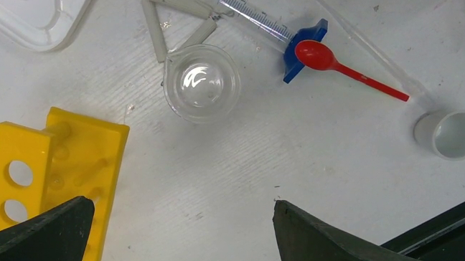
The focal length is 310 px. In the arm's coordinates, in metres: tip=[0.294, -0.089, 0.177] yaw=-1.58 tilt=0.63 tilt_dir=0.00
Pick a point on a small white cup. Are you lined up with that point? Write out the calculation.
Small white cup: at (448, 132)
Going straight down, the gripper lands at: (189, 144)
Gap right in the image ≈ 0.243 m
Gap up in the image ≈ 0.017 m
Image right, in the arm's axes = (cos(yaw), sin(yaw)) = (cos(-1.58), sin(-1.58)) = (-0.009, -1.000)
Image up, in the arm's axes = (-sin(yaw), cos(yaw)) = (1.000, -0.009)
Move = gap right · image right + gap up · image up = 0.243 · (-0.009, -1.000) + 0.017 · (1.000, -0.009) = (0.015, -0.243) m
Goal = tip + move = (0.294, -0.089) + (0.015, -0.243) = (0.309, -0.332) m
Distance to move = √(0.015² + (-0.243)²) = 0.243 m
Lined up (within 0.02 m)? 0.243 ≥ 0.02, so no
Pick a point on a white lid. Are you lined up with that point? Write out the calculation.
White lid: at (36, 19)
Going straight down, the gripper lands at: (189, 144)
Gap right in the image ≈ -0.141 m
Gap up in the image ≈ 0.117 m
Image right, in the arm's axes = (cos(yaw), sin(yaw)) = (cos(-1.58), sin(-1.58)) = (-0.009, -1.000)
Image up, in the arm's axes = (-sin(yaw), cos(yaw)) = (1.000, -0.009)
Move = gap right · image right + gap up · image up = -0.141 · (-0.009, -1.000) + 0.117 · (1.000, -0.009) = (0.118, 0.140) m
Goal = tip + move = (0.294, -0.089) + (0.118, 0.140) = (0.412, 0.051) m
Distance to move = √(0.118² + 0.140²) = 0.183 m
Lined up (within 0.02 m)? 0.183 ≥ 0.02, so no
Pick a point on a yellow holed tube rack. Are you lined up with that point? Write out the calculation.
Yellow holed tube rack: at (69, 152)
Going straight down, the gripper lands at: (189, 144)
Gap right in the image ≈ -0.118 m
Gap up in the image ≈ -0.006 m
Image right, in the arm's axes = (cos(yaw), sin(yaw)) = (cos(-1.58), sin(-1.58)) = (-0.009, -1.000)
Image up, in the arm's axes = (-sin(yaw), cos(yaw)) = (1.000, -0.009)
Move = gap right · image right + gap up · image up = -0.118 · (-0.009, -1.000) + (-0.006) · (1.000, -0.009) = (-0.005, 0.118) m
Goal = tip + move = (0.294, -0.089) + (-0.005, 0.118) = (0.289, 0.029) m
Distance to move = √((-0.005)² + 0.118²) = 0.118 m
Lined up (within 0.02 m)? 0.118 ≥ 0.02, so no
